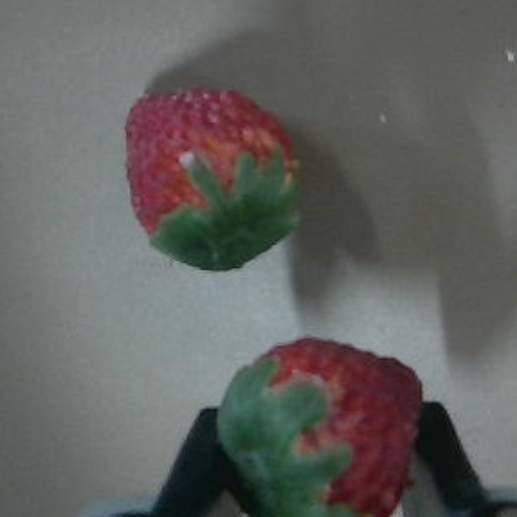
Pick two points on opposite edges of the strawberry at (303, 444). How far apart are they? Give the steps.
True span ≈ 3.0 cm
Endpoints: (219, 430), (409, 463)
Span in pixels = √((409 - 219)² + (463 - 430)²) = 193 px
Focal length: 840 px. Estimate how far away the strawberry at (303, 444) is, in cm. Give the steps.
Distance = focal length · true span / span in pixels = 840 · 3.0 / 193 = 13.1 cm
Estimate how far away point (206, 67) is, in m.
0.162
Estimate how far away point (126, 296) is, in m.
0.185
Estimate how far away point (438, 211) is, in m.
0.159
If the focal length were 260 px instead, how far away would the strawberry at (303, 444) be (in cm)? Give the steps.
Distance = focal length · true span / span in pixels = 260 · 3.0 / 193 = 4.0 cm
